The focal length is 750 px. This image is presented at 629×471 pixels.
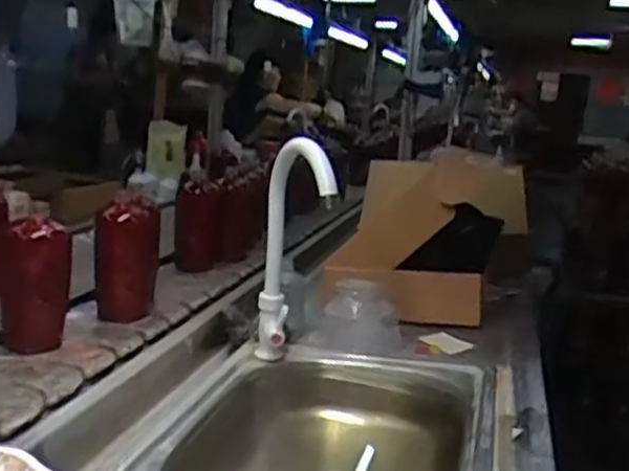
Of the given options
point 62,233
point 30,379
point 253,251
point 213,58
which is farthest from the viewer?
point 213,58

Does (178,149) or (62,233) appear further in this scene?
(178,149)

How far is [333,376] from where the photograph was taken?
3.451 feet

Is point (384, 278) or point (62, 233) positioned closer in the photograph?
point (62, 233)

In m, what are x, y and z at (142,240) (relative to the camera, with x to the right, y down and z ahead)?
(-0.267, 0.007, 1.144)

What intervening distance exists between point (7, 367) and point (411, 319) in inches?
24.10

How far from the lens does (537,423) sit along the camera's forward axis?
2.797ft

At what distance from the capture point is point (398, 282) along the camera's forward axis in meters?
1.18

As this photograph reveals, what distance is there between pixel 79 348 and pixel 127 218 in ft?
0.71

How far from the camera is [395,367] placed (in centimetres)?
104.2

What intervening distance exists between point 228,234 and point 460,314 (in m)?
0.54

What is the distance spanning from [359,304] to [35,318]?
0.46 metres

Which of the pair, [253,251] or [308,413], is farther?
[253,251]

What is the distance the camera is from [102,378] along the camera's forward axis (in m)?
0.90

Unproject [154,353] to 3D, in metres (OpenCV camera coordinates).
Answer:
(-0.213, 0.157, 0.988)

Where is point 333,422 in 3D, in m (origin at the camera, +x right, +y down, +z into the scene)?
(0.024, 0.237, 0.946)

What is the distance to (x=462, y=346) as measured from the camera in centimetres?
113.2

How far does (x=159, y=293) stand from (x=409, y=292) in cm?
40.8

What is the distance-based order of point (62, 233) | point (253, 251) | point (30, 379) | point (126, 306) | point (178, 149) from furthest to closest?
point (178, 149) → point (253, 251) → point (126, 306) → point (62, 233) → point (30, 379)

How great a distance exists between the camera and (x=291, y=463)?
947 mm

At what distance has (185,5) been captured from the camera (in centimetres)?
263.6

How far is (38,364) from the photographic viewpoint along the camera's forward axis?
3.074 ft

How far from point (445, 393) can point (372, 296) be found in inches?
7.57
